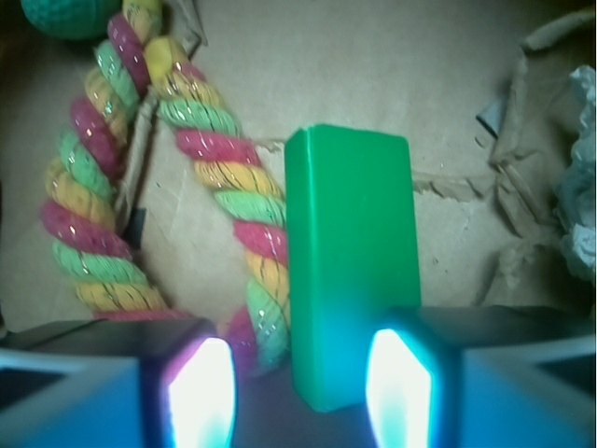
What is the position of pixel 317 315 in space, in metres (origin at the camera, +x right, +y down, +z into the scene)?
(0.007, 0.019, 0.067)

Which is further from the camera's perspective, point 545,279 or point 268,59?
point 268,59

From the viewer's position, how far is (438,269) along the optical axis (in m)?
0.08

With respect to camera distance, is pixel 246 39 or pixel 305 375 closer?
pixel 305 375

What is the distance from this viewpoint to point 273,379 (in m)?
0.09

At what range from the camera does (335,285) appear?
6.8cm

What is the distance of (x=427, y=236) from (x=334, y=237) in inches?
1.22

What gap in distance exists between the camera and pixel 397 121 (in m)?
0.09

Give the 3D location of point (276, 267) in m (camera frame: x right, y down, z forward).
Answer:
(-0.002, 0.010, 0.078)

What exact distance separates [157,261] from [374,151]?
0.07m

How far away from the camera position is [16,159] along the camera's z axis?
11.3 cm

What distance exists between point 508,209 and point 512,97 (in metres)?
0.03

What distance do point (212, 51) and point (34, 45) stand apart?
0.291 feet

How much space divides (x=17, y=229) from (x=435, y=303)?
0.14m

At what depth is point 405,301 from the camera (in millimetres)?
72

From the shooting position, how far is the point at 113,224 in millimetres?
88

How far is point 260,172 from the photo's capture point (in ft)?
0.27

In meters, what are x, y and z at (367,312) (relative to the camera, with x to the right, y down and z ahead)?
(0.019, 0.019, 0.070)

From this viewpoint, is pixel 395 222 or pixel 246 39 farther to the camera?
pixel 246 39

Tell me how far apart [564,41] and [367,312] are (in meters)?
0.09

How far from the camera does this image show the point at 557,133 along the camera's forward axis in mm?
76
